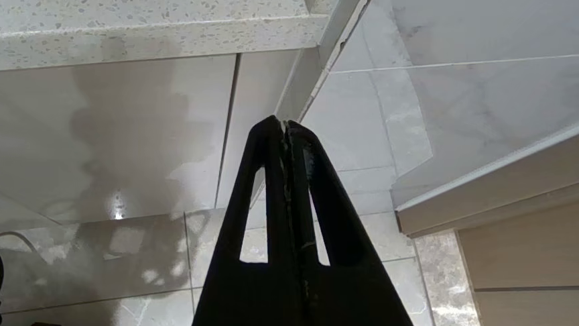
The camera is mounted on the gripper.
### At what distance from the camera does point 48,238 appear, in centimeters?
Estimated at 93.5 cm.

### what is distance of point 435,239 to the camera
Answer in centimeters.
It's 105.8 cm away.

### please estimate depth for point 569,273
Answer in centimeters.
Point 569,273 sits about 79.4 cm away.

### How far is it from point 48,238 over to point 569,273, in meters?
The distance is about 1.035 m.

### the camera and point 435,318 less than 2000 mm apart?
Yes.

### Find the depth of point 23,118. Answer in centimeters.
38.2 cm from the camera.

